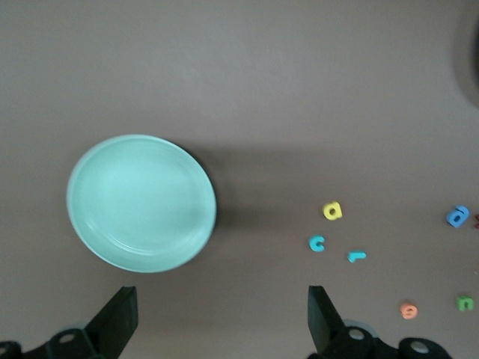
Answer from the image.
1. After a 50 cm push forward along its pointing axis, is the end effector still shy of the green plate at (x=141, y=203)?
no
2. How far left or right should I steer the arm to line up with the green plate at (x=141, y=203)?
13.5 cm left
3. In image space from the wrist cam, does the gripper go up or down toward the green plate at (x=141, y=203)?
up
